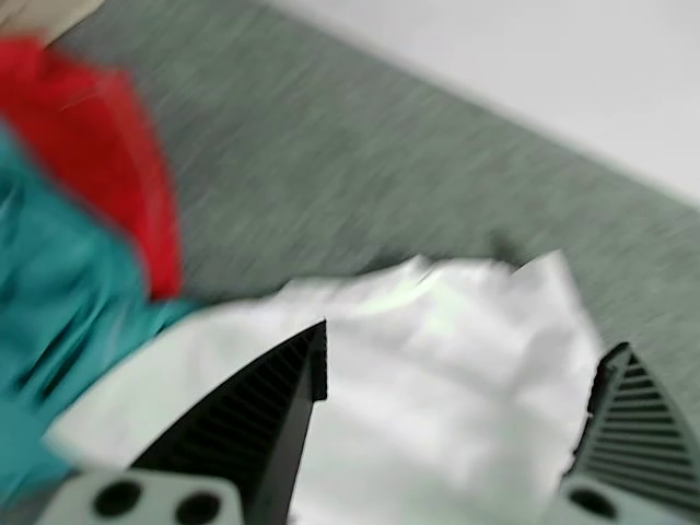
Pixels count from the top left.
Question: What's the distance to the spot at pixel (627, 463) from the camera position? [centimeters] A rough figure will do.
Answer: Its depth is about 8 cm.

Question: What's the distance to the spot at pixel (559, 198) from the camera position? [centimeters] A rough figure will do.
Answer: Its depth is about 42 cm.

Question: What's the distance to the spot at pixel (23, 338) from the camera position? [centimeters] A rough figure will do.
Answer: Its depth is about 29 cm.

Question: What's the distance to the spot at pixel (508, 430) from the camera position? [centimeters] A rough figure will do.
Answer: Its depth is about 35 cm.

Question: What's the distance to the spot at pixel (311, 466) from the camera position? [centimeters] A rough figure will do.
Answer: Its depth is about 33 cm.

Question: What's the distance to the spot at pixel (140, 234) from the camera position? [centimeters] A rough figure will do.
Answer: Its depth is about 35 cm.

